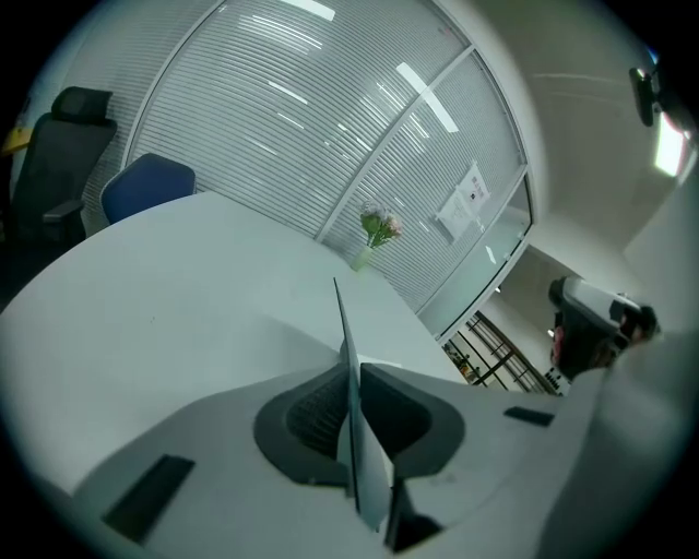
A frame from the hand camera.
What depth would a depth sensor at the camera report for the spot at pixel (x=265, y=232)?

52.0 cm

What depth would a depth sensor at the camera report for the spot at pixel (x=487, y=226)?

108.6 cm

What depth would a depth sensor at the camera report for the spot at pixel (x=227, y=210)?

47.1 cm

